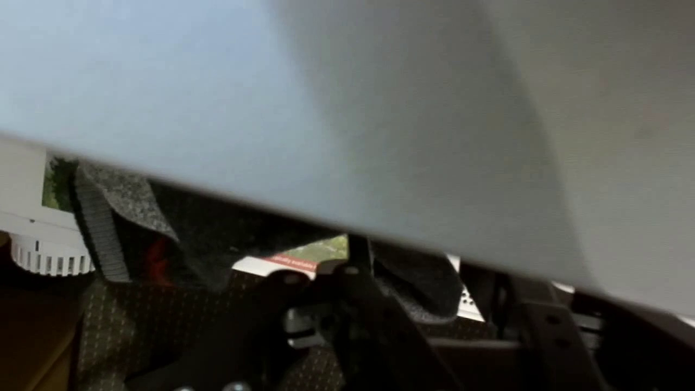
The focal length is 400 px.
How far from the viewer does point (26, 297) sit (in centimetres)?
83.7

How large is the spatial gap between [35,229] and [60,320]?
790 mm

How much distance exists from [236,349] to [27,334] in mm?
939

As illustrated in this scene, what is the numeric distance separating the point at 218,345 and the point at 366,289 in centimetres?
3.8

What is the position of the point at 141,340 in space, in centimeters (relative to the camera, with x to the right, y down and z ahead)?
(-49.5, 34.3, 95.5)

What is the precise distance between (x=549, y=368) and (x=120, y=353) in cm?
111.6

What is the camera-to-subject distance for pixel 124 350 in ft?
3.153

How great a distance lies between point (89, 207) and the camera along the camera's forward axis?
204 mm

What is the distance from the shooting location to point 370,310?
94mm

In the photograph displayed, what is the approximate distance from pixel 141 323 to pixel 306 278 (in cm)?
98.5

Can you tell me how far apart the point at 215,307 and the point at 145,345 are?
1.029 meters

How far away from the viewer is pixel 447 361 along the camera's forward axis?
86mm

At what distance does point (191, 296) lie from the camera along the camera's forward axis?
3.029 ft

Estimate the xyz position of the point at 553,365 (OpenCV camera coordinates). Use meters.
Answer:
(0.041, 0.033, 0.079)

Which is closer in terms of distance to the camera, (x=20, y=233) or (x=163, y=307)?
(x=20, y=233)

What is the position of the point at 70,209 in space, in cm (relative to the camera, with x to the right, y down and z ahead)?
(-15.5, 0.7, 22.3)

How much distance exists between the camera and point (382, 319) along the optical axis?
91 mm

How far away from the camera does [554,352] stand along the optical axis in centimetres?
8.3

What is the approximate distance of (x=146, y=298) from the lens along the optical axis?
91.6 cm
